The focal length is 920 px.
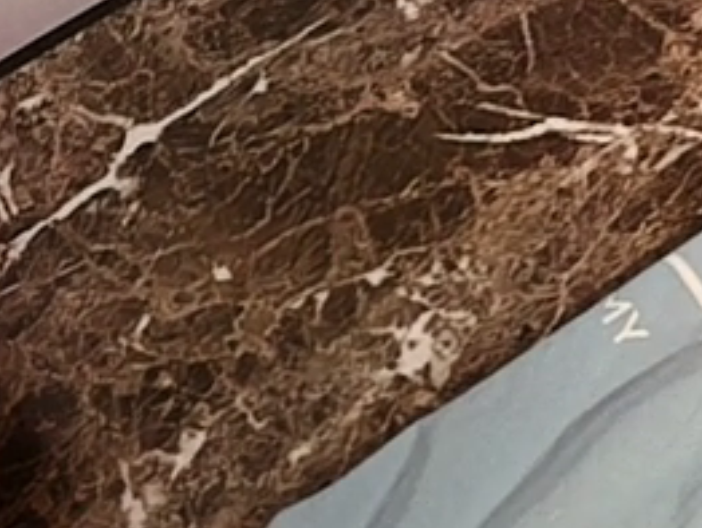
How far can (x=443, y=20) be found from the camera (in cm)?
40.6

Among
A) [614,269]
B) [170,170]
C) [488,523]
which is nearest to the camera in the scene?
[488,523]

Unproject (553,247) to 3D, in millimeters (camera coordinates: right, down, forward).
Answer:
(76, -6, 341)

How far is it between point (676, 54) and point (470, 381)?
0.175m

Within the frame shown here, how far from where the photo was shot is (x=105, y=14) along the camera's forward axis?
0.443m

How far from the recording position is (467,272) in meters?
0.342

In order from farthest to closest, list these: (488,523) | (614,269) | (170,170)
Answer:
1. (170,170)
2. (614,269)
3. (488,523)

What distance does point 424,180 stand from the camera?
36.4 centimetres

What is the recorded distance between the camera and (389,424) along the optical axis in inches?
12.50

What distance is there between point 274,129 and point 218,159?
0.089ft

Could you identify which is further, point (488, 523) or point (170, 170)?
point (170, 170)

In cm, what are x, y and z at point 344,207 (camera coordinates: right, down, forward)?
(-0.3, -2.2, 36.4)

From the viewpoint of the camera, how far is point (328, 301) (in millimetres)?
344

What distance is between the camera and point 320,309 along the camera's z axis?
34.3 cm

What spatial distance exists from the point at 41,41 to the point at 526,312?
29.3cm

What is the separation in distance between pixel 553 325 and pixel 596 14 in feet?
0.510

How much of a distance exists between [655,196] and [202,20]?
227mm

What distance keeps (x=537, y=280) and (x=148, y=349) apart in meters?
0.148

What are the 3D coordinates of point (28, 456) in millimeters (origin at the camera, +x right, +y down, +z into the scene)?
(-122, 74, 329)

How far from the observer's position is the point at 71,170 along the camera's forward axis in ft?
1.297

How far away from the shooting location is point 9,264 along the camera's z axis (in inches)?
14.75

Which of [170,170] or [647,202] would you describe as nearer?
[647,202]
